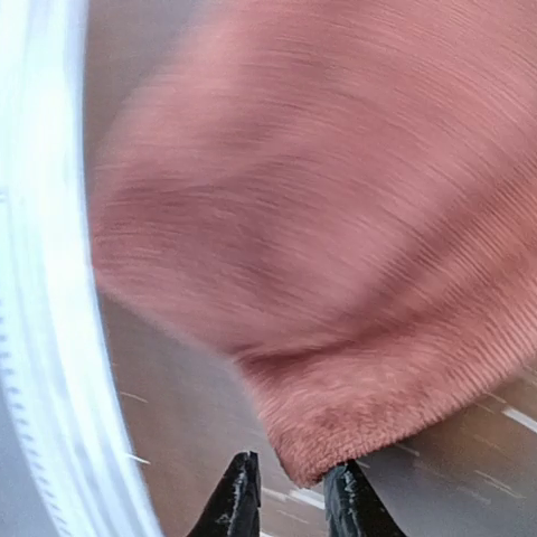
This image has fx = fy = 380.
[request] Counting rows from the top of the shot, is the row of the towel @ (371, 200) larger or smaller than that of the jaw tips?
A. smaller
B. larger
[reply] A. smaller
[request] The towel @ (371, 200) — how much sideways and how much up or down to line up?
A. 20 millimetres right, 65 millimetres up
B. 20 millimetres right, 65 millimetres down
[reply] A. 20 millimetres right, 65 millimetres up
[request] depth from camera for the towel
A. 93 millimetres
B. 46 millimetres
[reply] A. 93 millimetres
